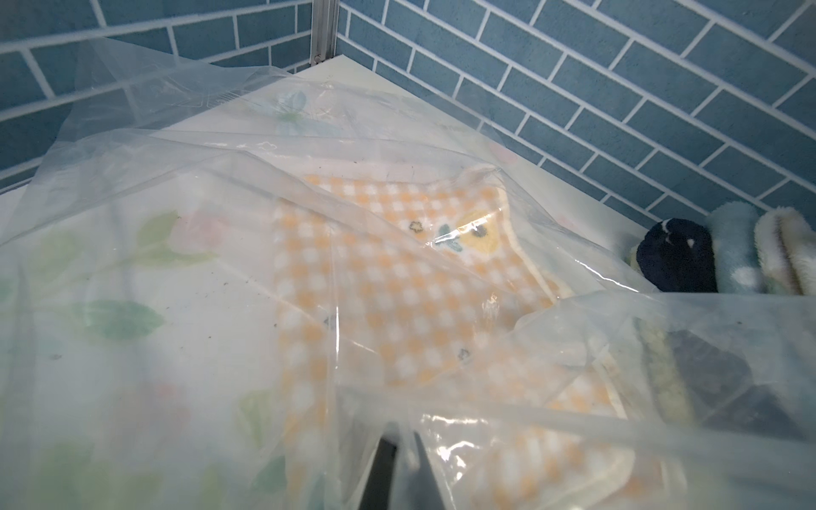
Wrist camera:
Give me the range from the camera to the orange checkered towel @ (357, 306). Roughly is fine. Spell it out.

Twenty-two centimetres.

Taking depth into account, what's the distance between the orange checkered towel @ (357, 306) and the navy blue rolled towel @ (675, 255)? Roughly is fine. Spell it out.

Thirty-six centimetres.

